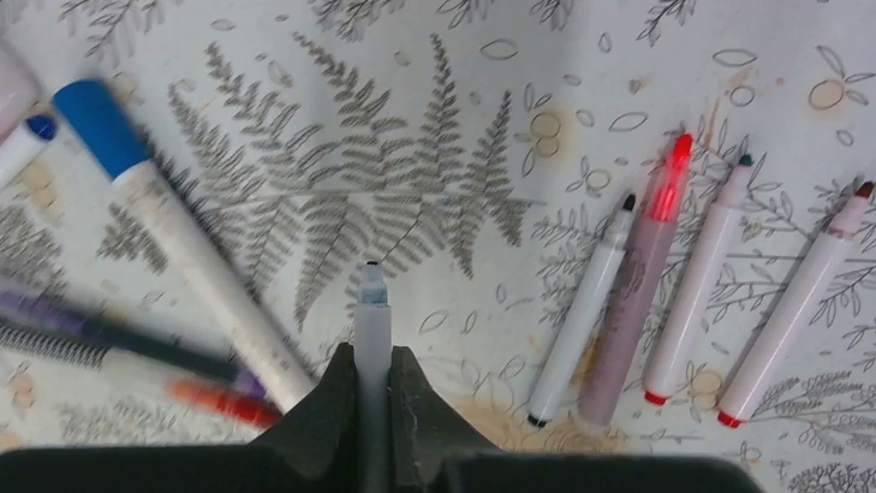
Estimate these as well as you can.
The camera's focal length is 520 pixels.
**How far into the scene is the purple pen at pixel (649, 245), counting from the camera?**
The purple pen at pixel (649, 245) sits about 16.1 cm away.

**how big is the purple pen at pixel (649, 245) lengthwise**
I make the purple pen at pixel (649, 245) about 10.2 cm.

